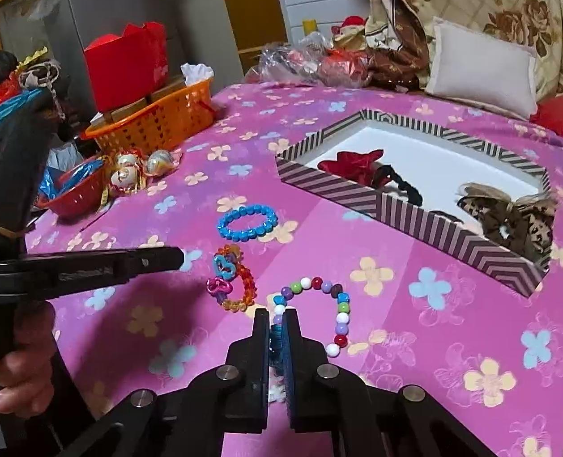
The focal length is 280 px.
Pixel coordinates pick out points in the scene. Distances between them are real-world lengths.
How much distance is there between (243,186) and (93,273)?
0.282m

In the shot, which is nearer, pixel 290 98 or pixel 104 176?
pixel 104 176

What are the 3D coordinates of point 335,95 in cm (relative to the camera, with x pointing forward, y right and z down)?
(68.5, 15.1, -36.7)

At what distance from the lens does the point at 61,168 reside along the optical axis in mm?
880

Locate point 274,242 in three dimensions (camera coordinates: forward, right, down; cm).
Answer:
(27.8, -0.7, 1.4)

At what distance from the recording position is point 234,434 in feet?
0.465

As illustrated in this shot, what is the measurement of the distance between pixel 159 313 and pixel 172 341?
37mm

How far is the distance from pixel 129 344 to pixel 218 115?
0.624 m

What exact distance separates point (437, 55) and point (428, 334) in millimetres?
1000

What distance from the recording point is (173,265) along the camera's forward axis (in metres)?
0.202

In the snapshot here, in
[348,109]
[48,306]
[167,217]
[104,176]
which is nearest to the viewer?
[48,306]

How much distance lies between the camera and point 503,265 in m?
0.178

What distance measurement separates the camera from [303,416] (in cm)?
6.3

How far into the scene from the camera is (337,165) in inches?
12.30

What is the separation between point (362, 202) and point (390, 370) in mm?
168

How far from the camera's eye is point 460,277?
20.5 centimetres

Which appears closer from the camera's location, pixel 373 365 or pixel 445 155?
pixel 373 365

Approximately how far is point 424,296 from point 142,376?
0.789 ft

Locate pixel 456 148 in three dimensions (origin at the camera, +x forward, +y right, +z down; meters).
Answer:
(0.355, 0.271, -0.128)

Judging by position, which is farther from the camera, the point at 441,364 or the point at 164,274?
the point at 164,274

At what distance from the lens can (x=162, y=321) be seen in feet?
0.728

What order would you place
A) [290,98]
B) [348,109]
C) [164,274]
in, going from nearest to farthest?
[164,274] < [348,109] < [290,98]

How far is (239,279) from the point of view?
0.812ft
